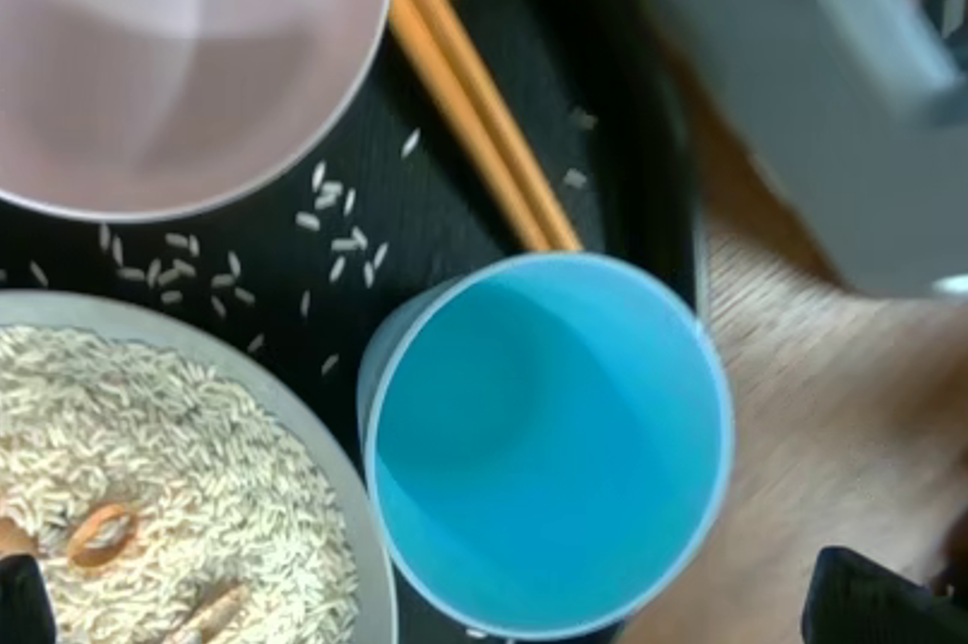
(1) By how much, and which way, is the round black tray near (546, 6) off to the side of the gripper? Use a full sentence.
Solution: The left/right displacement of the round black tray near (546, 6) relative to the tool tip is 3.4cm right.
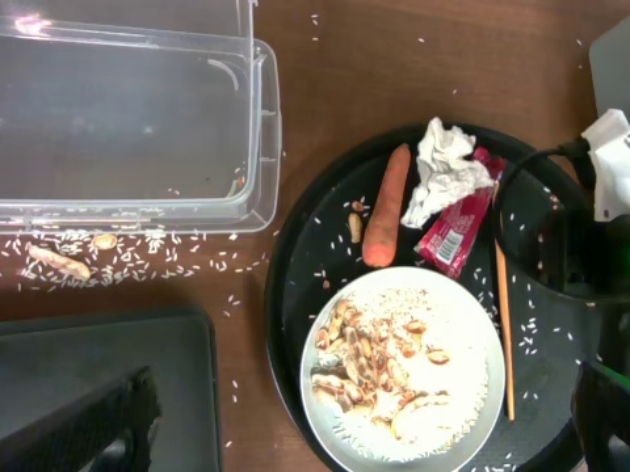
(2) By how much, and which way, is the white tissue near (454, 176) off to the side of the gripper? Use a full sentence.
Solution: The left/right displacement of the white tissue near (454, 176) relative to the tool tip is 8.1cm right.
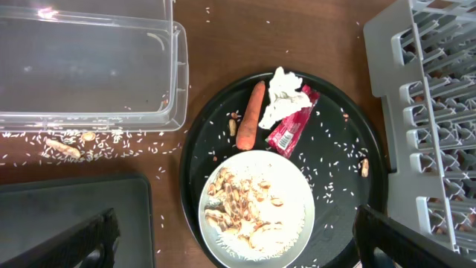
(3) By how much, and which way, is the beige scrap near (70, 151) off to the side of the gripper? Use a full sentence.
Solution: The left/right displacement of the beige scrap near (70, 151) relative to the tool tip is 24.7cm left.
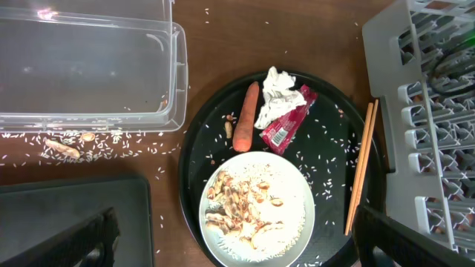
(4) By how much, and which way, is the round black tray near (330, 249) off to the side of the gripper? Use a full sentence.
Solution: The left/right displacement of the round black tray near (330, 249) relative to the tool tip is 15.9cm right.
